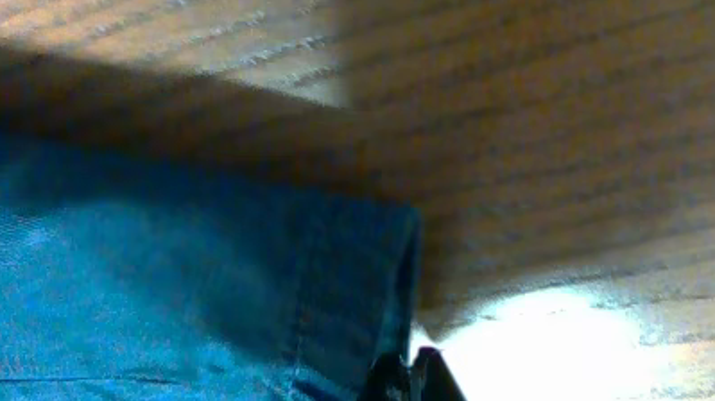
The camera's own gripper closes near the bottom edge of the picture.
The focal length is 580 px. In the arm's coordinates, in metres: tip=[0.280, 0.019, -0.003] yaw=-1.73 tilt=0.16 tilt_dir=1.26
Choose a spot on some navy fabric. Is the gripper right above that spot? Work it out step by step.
Navy fabric: pixel (120, 317)
Going straight down, the gripper lands at: (414, 352)
Error right in the image ≈ -0.053 m
Error up in the image ≈ 0.006 m
Image right, in the arm's axes = (cos(yaw), sin(yaw)) = (cos(-1.73), sin(-1.73)) = (-0.159, -0.987)
Image up, in the arm's axes = (-sin(yaw), cos(yaw)) = (0.987, -0.159)
Move = error right × image right + error up × image up = -0.053 × (-0.159, -0.987) + 0.006 × (0.987, -0.159) = (0.014, 0.051) m
New position = tip + move = (0.280, 0.019) + (0.014, 0.051) = (0.294, 0.070) m
Length of the move = √(0.014² + 0.051²) = 0.053 m
Lined up (within 0.02 m)? 0.053 ≥ 0.02, so no
